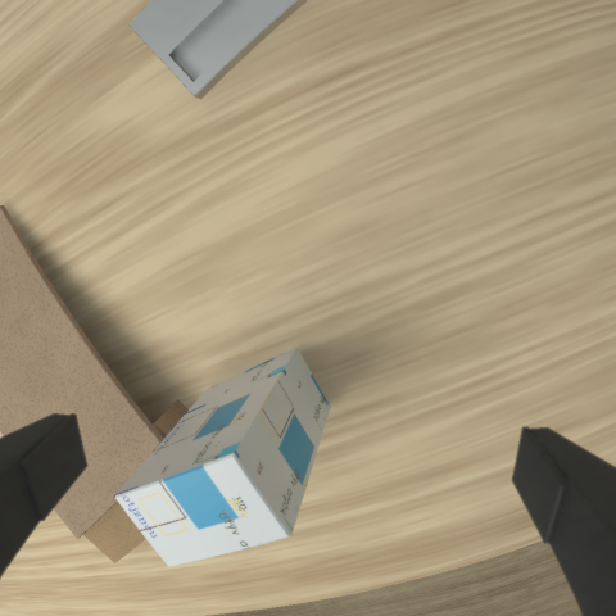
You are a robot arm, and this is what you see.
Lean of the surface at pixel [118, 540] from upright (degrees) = 90
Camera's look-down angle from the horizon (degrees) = 72
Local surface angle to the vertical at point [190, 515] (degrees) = 90
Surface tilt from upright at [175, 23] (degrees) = 90
